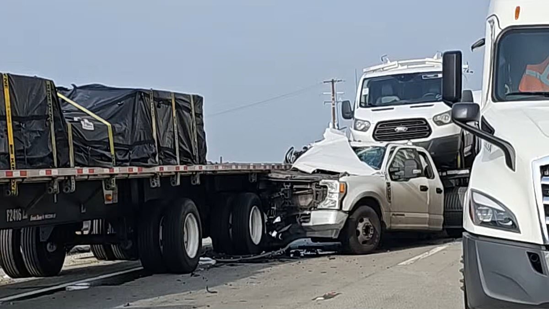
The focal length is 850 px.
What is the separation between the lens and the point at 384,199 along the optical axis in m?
14.5

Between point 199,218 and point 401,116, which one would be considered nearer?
point 199,218

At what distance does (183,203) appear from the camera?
12570 mm

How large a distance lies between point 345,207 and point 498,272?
8.44m

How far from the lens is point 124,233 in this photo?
40.7 feet

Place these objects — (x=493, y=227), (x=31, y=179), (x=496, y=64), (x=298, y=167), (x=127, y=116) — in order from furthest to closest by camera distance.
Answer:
(x=298, y=167)
(x=127, y=116)
(x=31, y=179)
(x=496, y=64)
(x=493, y=227)

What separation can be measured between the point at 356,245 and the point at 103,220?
13.6ft

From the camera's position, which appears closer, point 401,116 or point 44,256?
point 44,256

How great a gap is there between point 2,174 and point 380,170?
7397 millimetres

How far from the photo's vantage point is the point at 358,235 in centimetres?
1398

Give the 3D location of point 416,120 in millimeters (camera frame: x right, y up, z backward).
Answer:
(2860, 693, -17203)

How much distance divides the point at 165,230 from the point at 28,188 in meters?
2.87

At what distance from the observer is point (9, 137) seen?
942 centimetres

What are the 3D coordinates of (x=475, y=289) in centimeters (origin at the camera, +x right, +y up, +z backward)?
(130, -87, -549)

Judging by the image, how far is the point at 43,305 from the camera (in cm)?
1001

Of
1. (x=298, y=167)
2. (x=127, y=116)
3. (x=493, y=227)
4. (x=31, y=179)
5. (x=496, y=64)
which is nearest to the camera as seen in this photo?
(x=493, y=227)

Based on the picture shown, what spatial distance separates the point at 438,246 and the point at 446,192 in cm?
200

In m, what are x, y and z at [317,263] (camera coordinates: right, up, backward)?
(0.66, -1.69, -13.20)

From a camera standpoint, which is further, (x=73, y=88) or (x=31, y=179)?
(x=73, y=88)

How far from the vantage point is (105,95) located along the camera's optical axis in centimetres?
1239

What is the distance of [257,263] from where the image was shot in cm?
1355

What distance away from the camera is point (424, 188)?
1539 centimetres

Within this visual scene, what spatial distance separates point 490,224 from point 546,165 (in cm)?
52
